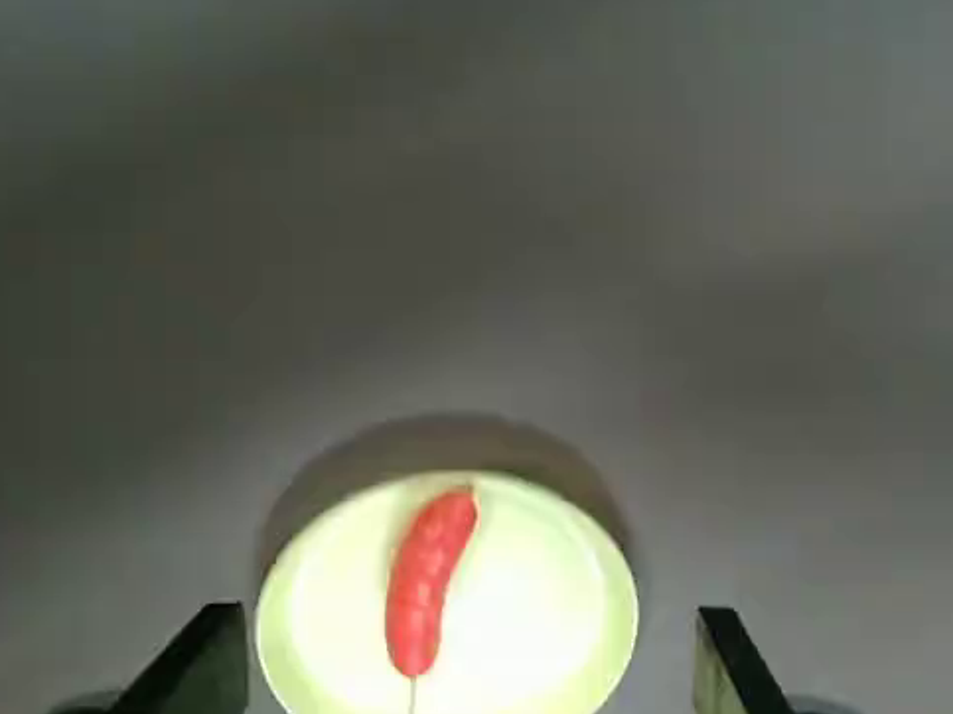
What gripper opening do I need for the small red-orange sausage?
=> Edge to edge, the small red-orange sausage spans 29 mm.
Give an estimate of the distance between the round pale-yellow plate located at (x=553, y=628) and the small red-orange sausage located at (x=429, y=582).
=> The round pale-yellow plate and the small red-orange sausage are 80 mm apart.
